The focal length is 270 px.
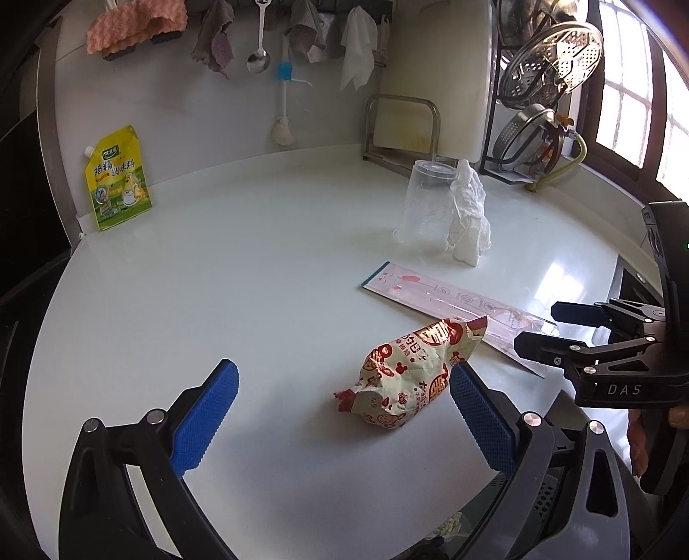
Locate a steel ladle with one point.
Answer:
[258,60]

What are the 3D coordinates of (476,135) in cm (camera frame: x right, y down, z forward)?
(21.2, -24.6, 33.6)

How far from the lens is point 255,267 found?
258mm

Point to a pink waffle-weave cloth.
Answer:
(133,26)

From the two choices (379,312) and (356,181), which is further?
(356,181)

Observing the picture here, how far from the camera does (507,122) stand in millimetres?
351

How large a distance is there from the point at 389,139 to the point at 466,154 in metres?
0.198

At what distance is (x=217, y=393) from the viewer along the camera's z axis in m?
0.087

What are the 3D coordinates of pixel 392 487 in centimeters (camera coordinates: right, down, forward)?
(2.6, 11.2, 11.5)

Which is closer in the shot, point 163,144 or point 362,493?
point 362,493

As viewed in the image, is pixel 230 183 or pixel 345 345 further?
pixel 230 183

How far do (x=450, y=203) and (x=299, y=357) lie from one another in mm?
202

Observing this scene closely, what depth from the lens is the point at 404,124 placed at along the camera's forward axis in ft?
1.458

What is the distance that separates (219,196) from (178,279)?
0.773 feet

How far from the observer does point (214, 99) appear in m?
0.354

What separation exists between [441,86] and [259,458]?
554 mm

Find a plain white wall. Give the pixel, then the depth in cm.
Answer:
(181, 107), 32.9 cm

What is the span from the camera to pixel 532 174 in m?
0.522

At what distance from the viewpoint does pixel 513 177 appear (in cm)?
43.7

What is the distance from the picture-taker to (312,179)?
46.8 cm
